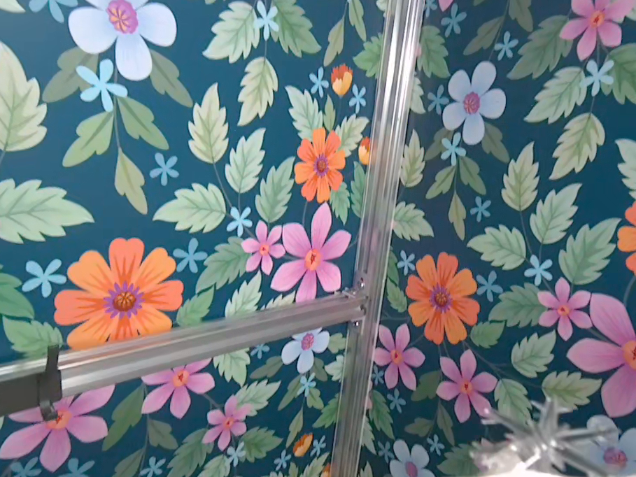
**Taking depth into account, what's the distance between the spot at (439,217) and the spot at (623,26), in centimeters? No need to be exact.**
around 28 centimeters

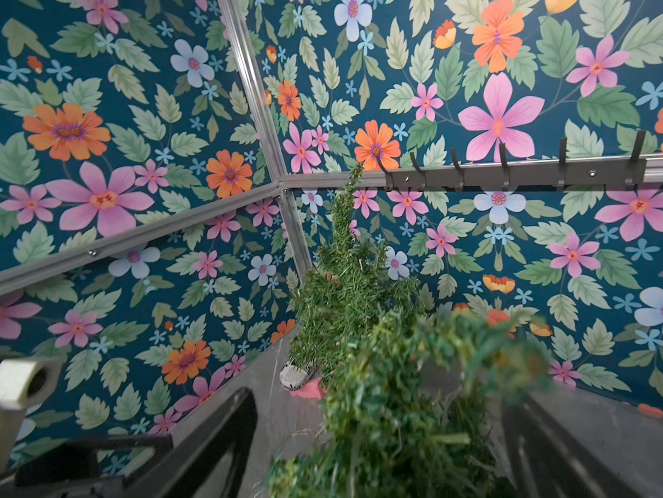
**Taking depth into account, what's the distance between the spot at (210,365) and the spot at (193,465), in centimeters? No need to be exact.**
around 81 centimeters

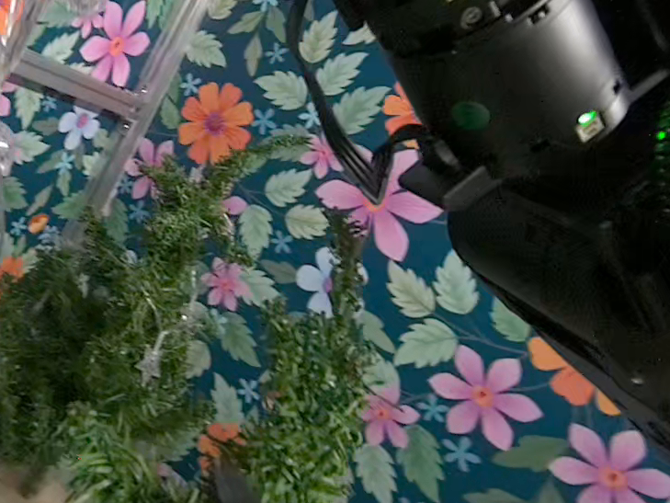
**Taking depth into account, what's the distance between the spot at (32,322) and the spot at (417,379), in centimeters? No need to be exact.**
around 49 centimeters

